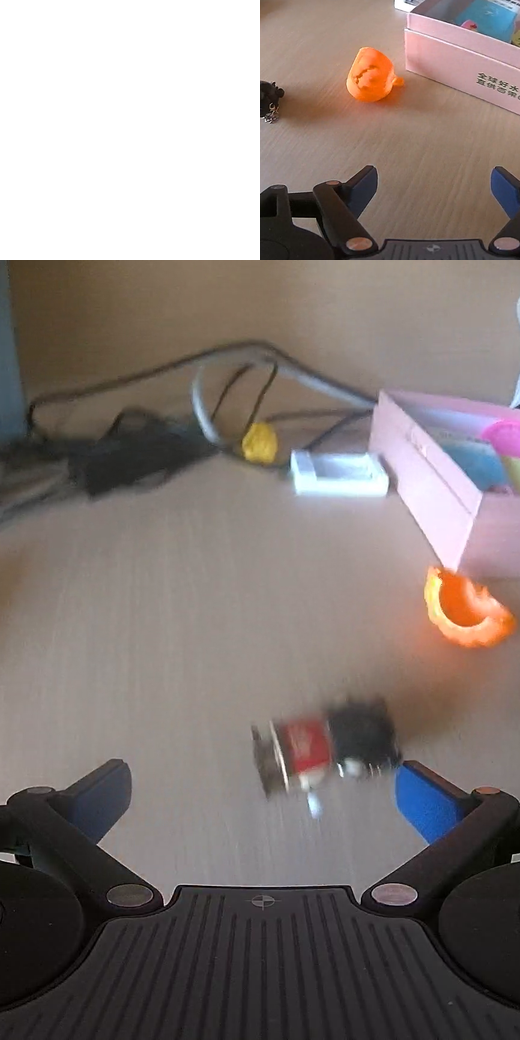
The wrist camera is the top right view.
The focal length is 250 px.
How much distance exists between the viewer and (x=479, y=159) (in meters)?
0.190

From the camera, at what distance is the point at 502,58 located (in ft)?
0.578

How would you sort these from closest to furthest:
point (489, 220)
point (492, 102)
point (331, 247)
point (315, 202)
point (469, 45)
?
point (331, 247), point (315, 202), point (489, 220), point (469, 45), point (492, 102)

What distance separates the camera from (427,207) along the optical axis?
0.565 ft

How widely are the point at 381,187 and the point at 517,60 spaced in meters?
0.145

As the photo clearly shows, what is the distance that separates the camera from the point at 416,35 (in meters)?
0.209

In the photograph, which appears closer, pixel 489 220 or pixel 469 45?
pixel 489 220

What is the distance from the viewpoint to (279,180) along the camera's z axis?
194mm

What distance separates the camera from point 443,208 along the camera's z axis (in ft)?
0.559

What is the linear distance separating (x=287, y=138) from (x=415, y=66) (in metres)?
0.143

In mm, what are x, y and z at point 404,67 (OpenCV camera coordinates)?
(15, -67, 258)

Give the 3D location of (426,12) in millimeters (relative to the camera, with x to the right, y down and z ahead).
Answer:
(32, -113, 217)

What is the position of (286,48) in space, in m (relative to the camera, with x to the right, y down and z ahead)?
(-0.146, -0.105, 0.301)

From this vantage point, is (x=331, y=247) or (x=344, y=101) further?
(x=344, y=101)

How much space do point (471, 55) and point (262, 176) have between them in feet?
0.690

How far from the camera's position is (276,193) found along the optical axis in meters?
0.080

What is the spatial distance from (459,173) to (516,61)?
0.329 ft

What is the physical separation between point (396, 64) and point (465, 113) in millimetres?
96

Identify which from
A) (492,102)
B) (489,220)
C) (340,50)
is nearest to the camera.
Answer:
(489,220)

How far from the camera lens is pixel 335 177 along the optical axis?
19.3cm

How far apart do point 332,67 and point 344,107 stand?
6.4cm

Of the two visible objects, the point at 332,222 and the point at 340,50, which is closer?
the point at 332,222

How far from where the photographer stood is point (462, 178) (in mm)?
182
